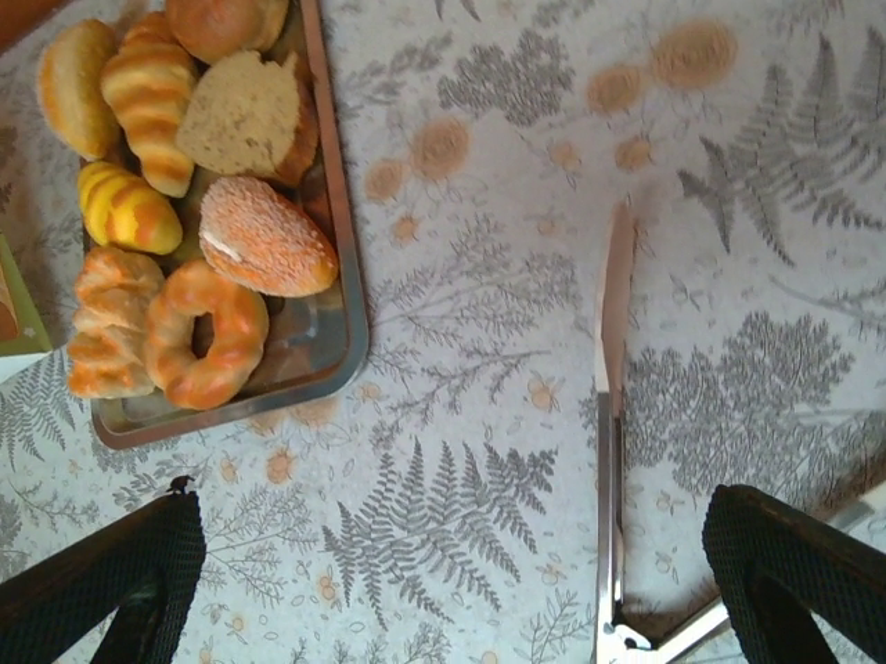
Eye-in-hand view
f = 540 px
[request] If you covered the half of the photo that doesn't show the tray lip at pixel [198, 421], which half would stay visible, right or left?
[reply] left
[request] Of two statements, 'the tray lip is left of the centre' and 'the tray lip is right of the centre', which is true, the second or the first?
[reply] the first
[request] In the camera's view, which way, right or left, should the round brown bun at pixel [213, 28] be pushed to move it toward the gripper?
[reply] right
